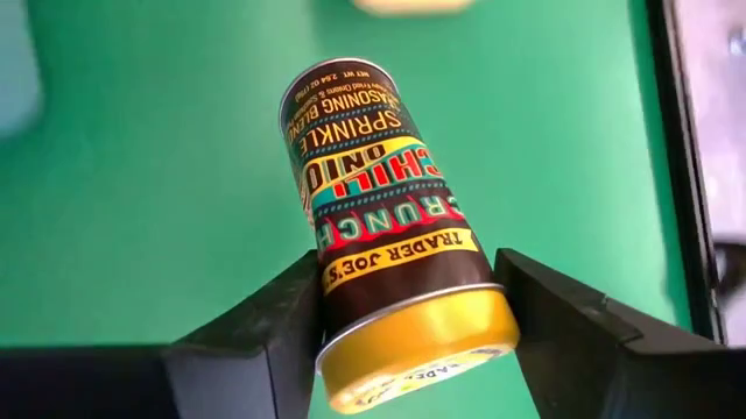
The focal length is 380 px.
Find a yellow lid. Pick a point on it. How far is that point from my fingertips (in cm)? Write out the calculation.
Where the fingertips would meet: pixel (407, 273), depth ≈ 10.9 cm
Yellow lid: pixel (438, 336), depth ≈ 7.8 cm
Ahead = object depth - fingertip depth = 7.8 - 10.9 = -3.1 cm
Right of the fingertips ≈ 0.3 cm
Down from the fingertips ≈ 0.8 cm
Straight-line distance = √(ahead² + right² + down²) = √((-3.1)² + 0.3² + 0.8²) = 3.2 cm
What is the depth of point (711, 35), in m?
0.414
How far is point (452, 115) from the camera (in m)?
0.308
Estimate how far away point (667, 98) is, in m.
0.383
